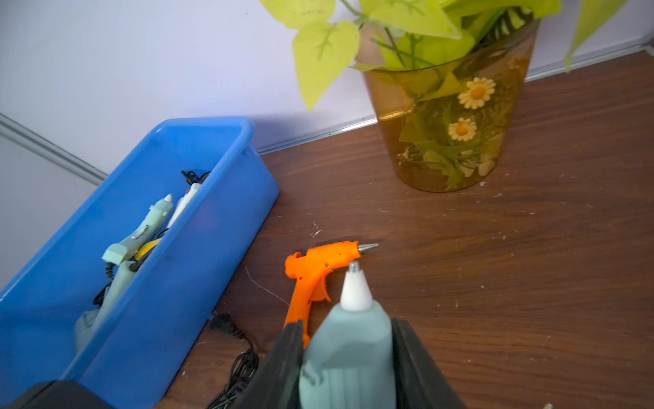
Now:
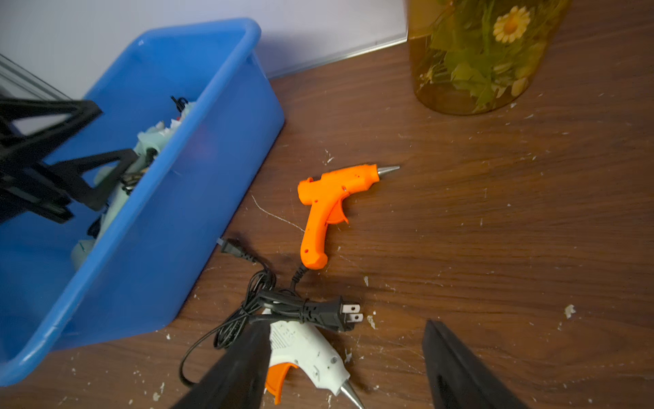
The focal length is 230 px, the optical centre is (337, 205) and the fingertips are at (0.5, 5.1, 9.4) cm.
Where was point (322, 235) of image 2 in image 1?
[305, 313]
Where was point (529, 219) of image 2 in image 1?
[502, 303]
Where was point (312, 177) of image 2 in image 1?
[299, 251]
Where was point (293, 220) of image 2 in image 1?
[281, 294]
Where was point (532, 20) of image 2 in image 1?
[480, 124]
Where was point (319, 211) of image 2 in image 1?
[303, 289]
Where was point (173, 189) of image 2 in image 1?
[170, 270]
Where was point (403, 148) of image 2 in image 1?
[384, 223]
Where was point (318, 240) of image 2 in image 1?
[301, 319]
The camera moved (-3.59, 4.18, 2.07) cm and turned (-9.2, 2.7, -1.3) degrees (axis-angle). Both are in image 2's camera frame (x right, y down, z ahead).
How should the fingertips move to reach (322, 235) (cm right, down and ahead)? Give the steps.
Same point in image 1: (305, 313)
Lens distortion: small, but non-square pixels can throw off triangulation
Depth by eye ~ 26.1 cm
Right of the camera ~ -1.8 cm
Down from the camera ~ 3.1 cm
Offset = (right, down, depth) - fingertips = (-1.8, 3.1, 26.1) - (0.5, 5.1, 9.4) = (-2.3, -2.0, 16.7) cm
Between the fingers? no
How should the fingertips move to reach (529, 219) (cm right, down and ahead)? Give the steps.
Same point in image 1: (502, 303)
Lens distortion: small
Corrected for the turn = (502, 303) rotated by (9.2, -2.7, 1.3) degrees = (476, 263)
Shift in x = 476 - 529 = -53 px
Pixels from centre = 476 - 337 = 139 px
Depth = (focal length * move right - pixels from centre * move ahead) / shift = (230 * (-3.59) - 139 * 2.07) / (-53) = (-825.7 - 287.73) / (-53) = -1113.43 / (-53) = 21.0 cm
Right of the camera = (x - centre x) * depth / focal length = (529 - 337) * 21.0 / 230 = 17.5 cm
Down from the camera = (y - centre y) * depth / focal length = (219 - 205) * 21.0 / 230 = 1.3 cm
Offset = (right, down, depth) - fingertips = (17.5, 1.3, 21.0) - (0.5, 5.1, 9.4) = (17.0, -3.8, 11.6) cm
Between the fingers? no
